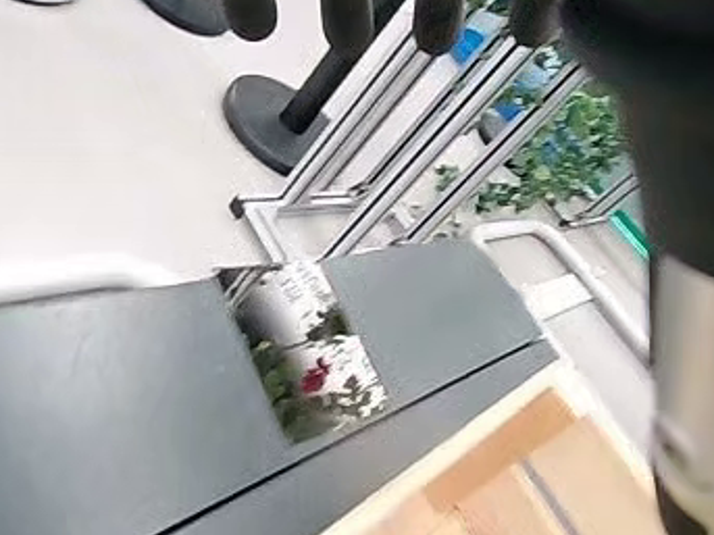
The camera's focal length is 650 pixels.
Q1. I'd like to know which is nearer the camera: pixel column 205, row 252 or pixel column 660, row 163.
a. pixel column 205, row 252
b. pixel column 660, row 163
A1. b

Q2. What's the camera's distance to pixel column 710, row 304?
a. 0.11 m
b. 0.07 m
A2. b

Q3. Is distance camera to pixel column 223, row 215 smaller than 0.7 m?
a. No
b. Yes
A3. a

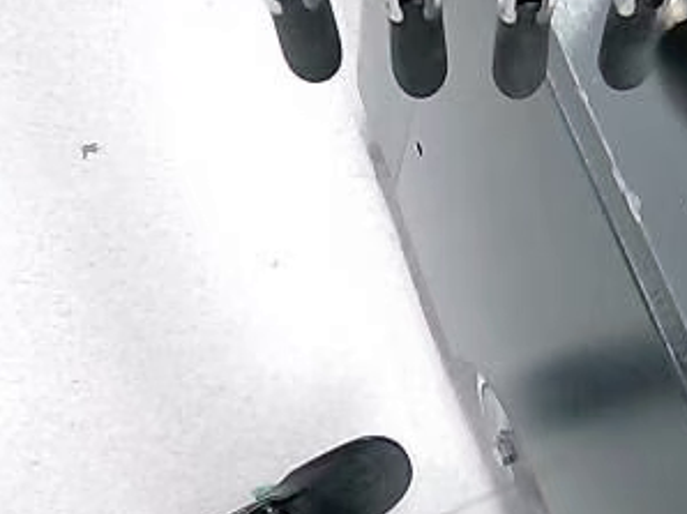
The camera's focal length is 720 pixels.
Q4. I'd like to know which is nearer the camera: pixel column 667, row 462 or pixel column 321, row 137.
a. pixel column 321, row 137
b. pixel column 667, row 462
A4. b

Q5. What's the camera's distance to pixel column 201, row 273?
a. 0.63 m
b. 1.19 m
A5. a

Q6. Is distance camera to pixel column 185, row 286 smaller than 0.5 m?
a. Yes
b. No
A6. b

